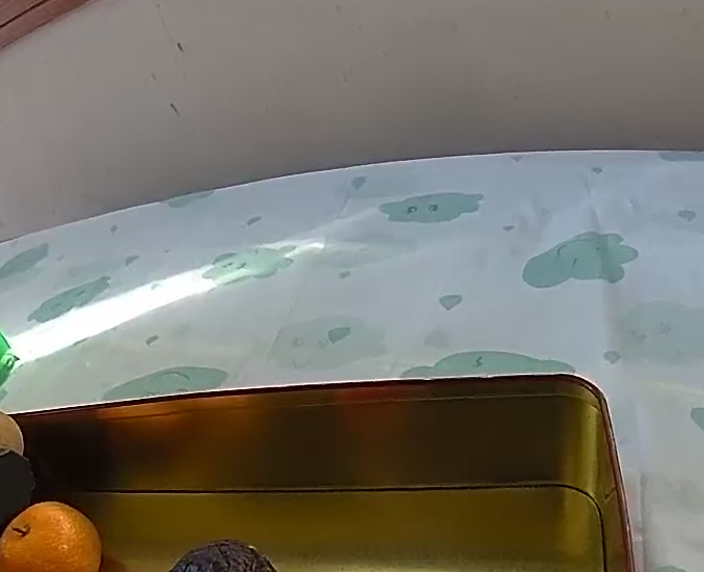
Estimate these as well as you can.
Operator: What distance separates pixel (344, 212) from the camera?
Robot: Somewhere near 17.3 inches.
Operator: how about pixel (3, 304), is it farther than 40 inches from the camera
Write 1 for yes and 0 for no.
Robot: 0
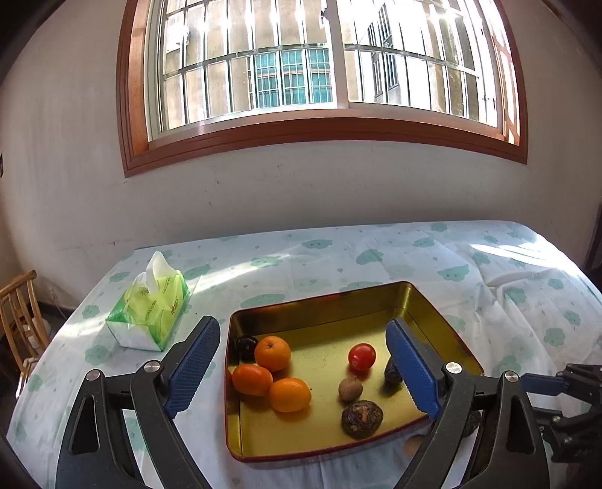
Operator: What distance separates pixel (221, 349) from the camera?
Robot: Somewhere near 10.6 inches.
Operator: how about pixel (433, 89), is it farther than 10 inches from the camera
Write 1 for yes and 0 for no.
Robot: 1
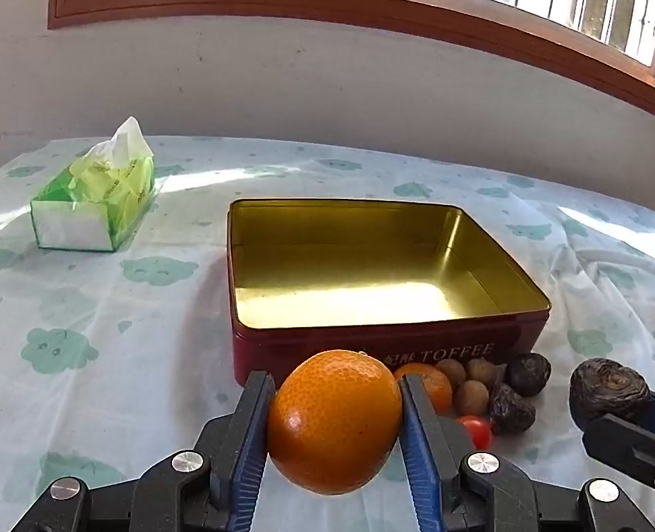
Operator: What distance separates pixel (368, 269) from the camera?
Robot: Somewhere near 15.2 inches.
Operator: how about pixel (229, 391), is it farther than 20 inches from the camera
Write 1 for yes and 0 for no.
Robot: 0
